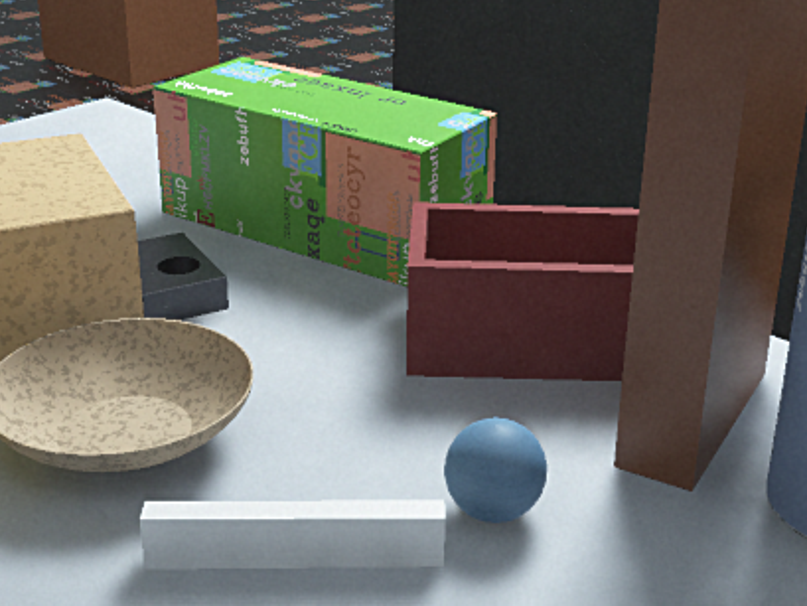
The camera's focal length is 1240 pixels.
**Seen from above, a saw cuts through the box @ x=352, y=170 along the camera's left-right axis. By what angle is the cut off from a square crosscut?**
~57 degrees

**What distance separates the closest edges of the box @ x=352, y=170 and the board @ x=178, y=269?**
~0.043 meters

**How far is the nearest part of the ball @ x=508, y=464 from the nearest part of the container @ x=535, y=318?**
~0.083 meters

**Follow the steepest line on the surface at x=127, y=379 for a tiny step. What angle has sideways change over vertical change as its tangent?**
~59 degrees

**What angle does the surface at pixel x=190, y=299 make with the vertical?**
~0 degrees

